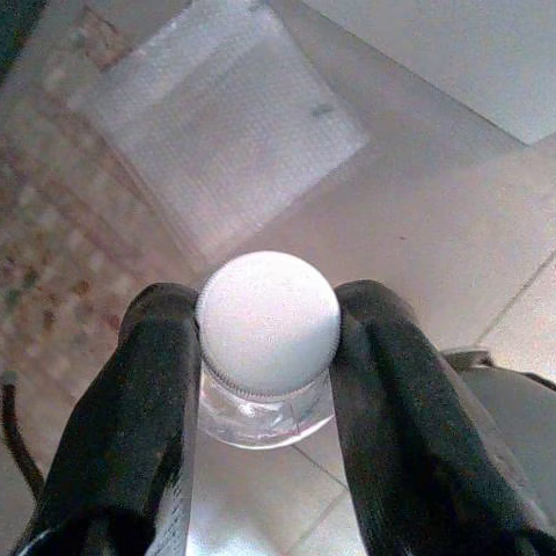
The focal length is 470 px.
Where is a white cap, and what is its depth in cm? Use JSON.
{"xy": [270, 322], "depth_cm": 8.7}
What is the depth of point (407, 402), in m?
0.062
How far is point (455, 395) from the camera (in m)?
0.062
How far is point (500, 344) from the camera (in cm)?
60.5
